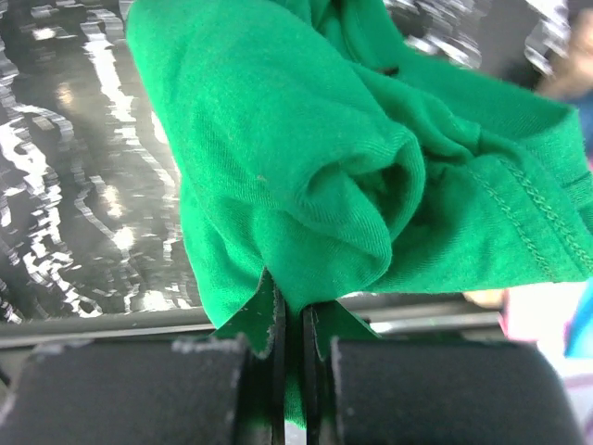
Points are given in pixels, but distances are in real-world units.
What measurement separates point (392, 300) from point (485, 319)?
3.87 inches

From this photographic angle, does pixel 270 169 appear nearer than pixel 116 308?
Yes

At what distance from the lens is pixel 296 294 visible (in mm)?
99

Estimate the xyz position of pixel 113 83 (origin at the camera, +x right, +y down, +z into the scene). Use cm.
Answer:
(-13.6, -10.4, 26.2)

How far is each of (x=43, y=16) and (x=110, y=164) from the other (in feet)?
0.349

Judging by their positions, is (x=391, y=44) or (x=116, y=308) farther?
(x=116, y=308)

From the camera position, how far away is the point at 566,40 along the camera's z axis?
0.237m

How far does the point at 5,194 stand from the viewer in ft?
1.022

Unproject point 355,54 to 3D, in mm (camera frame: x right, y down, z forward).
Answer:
(33, -104, 217)

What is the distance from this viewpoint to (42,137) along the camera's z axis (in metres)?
0.284

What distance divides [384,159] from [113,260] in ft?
1.055

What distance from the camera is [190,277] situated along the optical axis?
0.351 metres

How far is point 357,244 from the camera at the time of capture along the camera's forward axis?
9.6 centimetres

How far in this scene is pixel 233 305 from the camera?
0.147m

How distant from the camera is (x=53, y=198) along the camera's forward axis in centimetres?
31.2

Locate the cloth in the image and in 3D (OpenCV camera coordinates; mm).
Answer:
[324, 158], at (6, -17, 93)

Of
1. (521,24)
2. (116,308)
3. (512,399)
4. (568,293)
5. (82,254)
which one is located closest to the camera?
(512,399)

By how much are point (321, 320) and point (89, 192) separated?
0.292 metres
